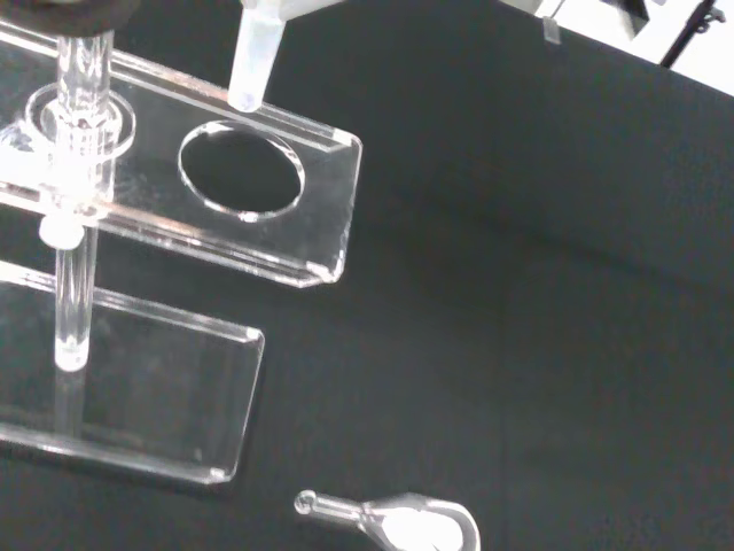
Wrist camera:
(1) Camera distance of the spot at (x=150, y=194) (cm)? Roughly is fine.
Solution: 24cm
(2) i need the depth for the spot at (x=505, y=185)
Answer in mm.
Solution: 599mm
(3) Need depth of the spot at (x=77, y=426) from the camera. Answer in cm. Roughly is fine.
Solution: 37cm
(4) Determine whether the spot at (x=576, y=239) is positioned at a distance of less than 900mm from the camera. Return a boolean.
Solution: True
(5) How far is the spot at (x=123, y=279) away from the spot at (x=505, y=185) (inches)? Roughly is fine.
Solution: 13in
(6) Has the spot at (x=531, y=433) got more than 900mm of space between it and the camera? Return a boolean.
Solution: False
